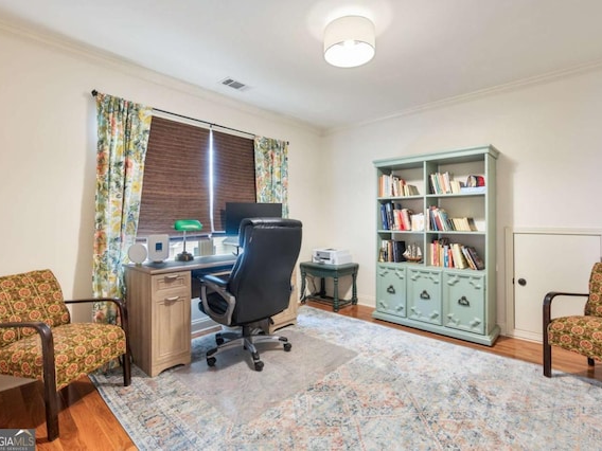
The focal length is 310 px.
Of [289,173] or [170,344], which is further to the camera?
[289,173]

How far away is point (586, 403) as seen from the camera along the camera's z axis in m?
1.82

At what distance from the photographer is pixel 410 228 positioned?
11.2ft

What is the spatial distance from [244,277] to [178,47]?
1.84 metres

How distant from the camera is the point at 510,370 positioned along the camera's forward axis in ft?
7.45

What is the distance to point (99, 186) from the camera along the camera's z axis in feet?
7.94

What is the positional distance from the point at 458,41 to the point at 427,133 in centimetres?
138

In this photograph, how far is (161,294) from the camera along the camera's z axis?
230cm

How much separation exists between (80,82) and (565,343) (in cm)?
402

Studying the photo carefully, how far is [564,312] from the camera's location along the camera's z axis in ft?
8.99

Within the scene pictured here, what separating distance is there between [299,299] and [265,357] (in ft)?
5.58

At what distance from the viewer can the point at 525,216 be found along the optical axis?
292cm

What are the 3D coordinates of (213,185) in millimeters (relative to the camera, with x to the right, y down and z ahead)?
(-936, -427, 3337)

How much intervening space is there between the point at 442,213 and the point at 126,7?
3.07m

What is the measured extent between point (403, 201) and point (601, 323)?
209cm

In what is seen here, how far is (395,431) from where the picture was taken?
165cm

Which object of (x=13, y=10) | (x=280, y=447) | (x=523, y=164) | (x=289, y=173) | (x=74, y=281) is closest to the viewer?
(x=280, y=447)

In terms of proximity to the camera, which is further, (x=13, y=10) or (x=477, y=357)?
(x=477, y=357)

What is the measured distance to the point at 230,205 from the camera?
126 inches

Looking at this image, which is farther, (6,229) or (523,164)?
(523,164)

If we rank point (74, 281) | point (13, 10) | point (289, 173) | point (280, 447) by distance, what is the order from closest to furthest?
1. point (280, 447)
2. point (13, 10)
3. point (74, 281)
4. point (289, 173)

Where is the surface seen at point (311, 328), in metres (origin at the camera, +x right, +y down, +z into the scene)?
(0.11, 1.08, 3.22)

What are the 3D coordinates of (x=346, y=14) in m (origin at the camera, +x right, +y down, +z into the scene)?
(0.29, -1.35, 1.97)
